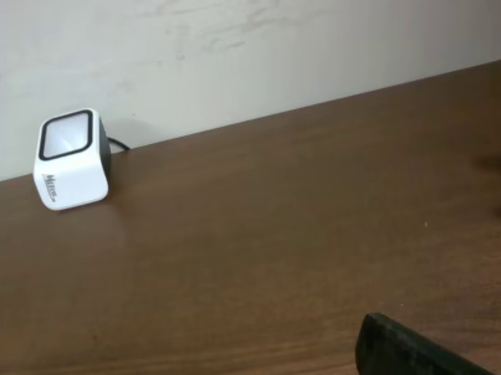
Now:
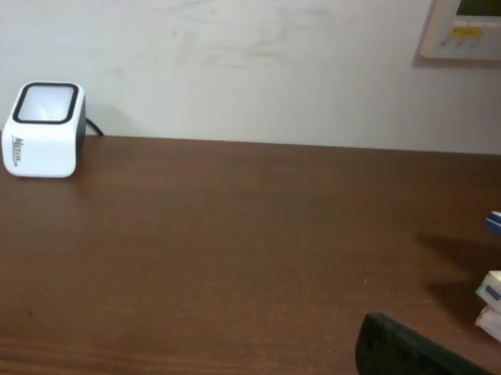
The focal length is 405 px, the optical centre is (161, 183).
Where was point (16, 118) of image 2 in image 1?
[43, 157]
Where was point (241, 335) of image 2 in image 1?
[304, 311]
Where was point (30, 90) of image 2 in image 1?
[49, 126]
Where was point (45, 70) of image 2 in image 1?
[58, 104]
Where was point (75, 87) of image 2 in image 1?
[89, 112]
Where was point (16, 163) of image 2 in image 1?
[53, 198]
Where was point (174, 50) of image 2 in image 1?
[172, 47]
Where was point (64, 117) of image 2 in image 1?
[85, 143]
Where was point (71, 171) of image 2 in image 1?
[105, 193]
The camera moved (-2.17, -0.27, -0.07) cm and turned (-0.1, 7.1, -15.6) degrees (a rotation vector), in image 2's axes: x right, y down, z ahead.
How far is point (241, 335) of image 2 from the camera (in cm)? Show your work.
In image 1: (304, 311)
Lens distortion: small
Without the rotation = (304, 311) rotated by (0.1, -7.1, 15.6) degrees = (212, 333)
Disparity in x = 212 - 241 = -29 px
Pixels from centre = 212 - 161 = 51 px
Depth = (focal length * move right - pixels from centre * move ahead) / disparity = (405 * (-2.17) - 51 * (-0.07)) / (-29) = (-878.85 - (-3.57)) / (-29) = -875.28 / (-29) = 30.2 cm
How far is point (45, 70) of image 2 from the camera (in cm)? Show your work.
In image 1: (58, 104)
Lens distortion: small
Without the rotation = (58, 104) rotated by (0.1, -7.1, 15.6) degrees = (30, 68)
Disparity in x = 30 - 45 = -15 px
Pixels from centre = 30 - 161 = -131 px
Depth = (focal length * move right - pixels from centre * move ahead) / disparity = (405 * (-2.17) - (-131) * (-0.07)) / (-15) = (-878.85 - 9.17) / (-15) = -888.02 / (-15) = 59.2 cm
